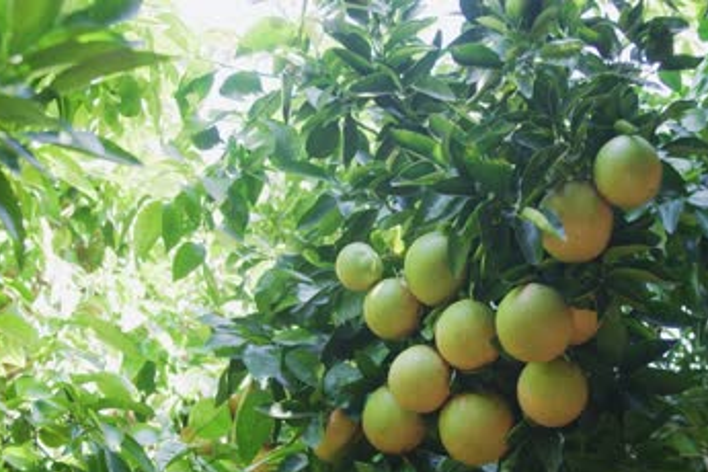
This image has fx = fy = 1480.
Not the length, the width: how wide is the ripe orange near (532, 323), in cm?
around 7.2 centimetres

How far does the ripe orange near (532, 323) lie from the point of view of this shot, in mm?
around 1343 millimetres

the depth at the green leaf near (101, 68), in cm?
around 108.1 centimetres

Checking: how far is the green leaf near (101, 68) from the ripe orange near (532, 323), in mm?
around 473 millimetres

